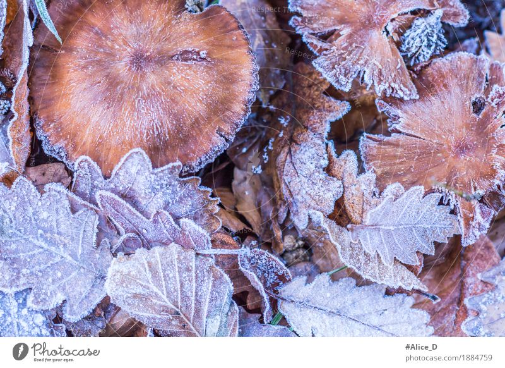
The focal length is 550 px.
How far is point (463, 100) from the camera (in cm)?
25.9
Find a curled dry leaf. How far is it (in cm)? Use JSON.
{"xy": [306, 147], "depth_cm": 25.8}
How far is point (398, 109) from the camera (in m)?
0.259
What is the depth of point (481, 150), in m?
0.258
